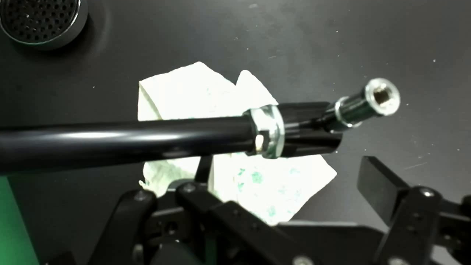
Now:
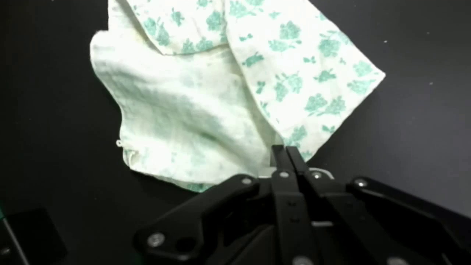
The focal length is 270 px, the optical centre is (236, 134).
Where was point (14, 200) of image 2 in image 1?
[47, 242]
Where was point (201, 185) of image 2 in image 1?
hidden
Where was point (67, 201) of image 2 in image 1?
[90, 247]
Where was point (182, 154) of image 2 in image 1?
hidden
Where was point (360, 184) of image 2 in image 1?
on the gripper
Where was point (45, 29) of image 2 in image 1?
[87, 109]
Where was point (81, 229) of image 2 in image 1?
out of view
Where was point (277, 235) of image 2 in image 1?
on the gripper
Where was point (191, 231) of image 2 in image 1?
on the gripper
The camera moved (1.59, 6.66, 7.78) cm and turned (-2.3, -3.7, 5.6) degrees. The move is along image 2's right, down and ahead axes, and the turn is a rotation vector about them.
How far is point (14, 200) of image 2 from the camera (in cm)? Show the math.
In image 1: (47, 242)
Lens distortion: small
Corrected for the turn = (47, 242) rotated by (2.3, 3.7, -5.6) degrees = (85, 242)
Disparity in x = 85 - 14 = 71 px
Pixels from centre = 85 - 236 = -151 px
Depth = (focal length * move right - pixels from centre * move ahead) / disparity = (270 * 1.59 - (-151) * 7.78) / 71 = (429.3 - (-1174.78)) / 71 = 1604.08 / 71 = 22.6 cm
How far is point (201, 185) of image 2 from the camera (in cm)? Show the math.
In image 1: hidden, so can't triangulate
Estimated depth ~ 20.7 cm
